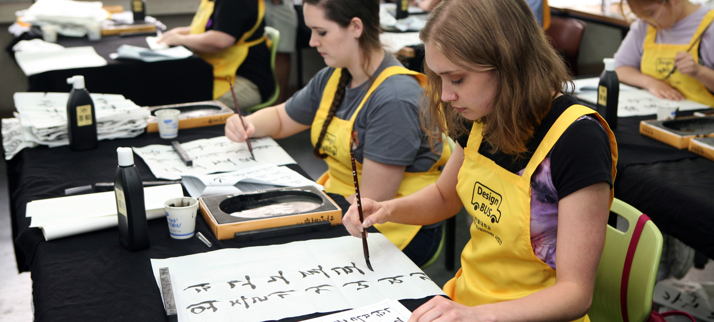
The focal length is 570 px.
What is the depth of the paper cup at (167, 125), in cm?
186.3
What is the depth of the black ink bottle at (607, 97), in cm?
195.8
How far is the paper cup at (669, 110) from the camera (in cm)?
194.9
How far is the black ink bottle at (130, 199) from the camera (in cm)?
111.8
